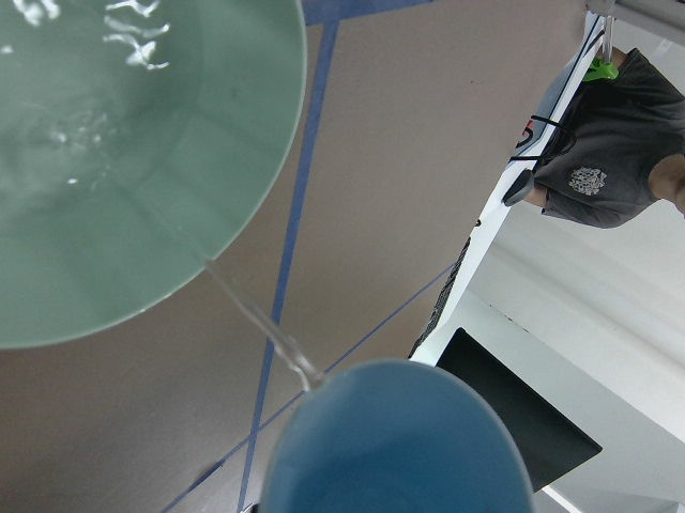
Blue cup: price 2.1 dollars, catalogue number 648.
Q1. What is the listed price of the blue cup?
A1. 2.1 dollars

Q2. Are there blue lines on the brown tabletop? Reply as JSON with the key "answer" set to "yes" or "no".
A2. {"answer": "yes"}

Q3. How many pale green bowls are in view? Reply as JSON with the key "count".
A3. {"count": 1}

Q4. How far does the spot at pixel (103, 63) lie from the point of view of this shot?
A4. 146 millimeters

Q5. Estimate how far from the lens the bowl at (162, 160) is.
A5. 173 millimeters

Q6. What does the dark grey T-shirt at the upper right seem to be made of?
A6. Fabric, probably cotton

